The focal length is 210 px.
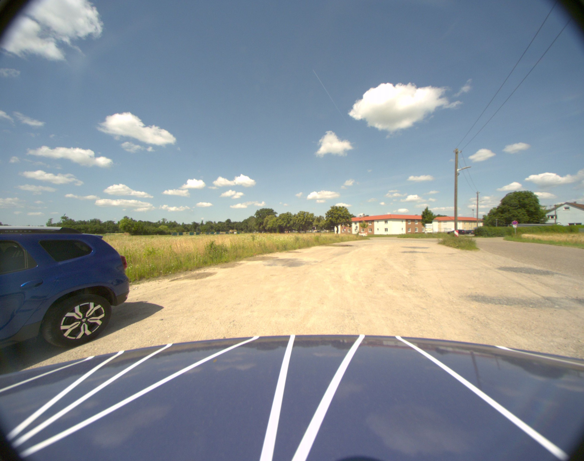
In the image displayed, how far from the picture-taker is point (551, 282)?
5.81 meters

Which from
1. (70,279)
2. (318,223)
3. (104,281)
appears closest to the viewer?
(70,279)

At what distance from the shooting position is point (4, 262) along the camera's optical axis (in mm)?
2414

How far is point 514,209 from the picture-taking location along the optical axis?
74.3 metres

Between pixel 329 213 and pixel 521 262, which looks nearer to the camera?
pixel 521 262

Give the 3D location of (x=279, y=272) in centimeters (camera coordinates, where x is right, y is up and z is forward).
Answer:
(-58, -167, 862)

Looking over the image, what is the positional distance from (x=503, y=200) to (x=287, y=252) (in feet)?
329

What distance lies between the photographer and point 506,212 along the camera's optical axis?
75800mm

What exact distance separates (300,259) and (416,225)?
3036 inches

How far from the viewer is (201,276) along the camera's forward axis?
8.11m

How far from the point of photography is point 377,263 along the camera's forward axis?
33.5 feet

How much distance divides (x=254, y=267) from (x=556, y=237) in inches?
1168

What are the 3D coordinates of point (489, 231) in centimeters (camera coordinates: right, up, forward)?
(3894, 30, 4078)

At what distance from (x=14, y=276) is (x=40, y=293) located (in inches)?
12.0

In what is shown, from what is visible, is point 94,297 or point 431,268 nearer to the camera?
point 94,297

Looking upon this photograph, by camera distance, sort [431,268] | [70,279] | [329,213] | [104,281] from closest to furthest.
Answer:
[70,279] → [104,281] → [431,268] → [329,213]

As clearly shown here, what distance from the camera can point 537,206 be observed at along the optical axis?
231 ft

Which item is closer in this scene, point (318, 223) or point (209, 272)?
point (209, 272)

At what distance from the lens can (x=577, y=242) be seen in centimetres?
1588

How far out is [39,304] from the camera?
2522mm

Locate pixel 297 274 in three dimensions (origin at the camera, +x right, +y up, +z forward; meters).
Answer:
(0.18, -1.66, 8.24)

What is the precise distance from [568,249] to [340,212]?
5009cm

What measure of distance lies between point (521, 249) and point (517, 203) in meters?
89.4
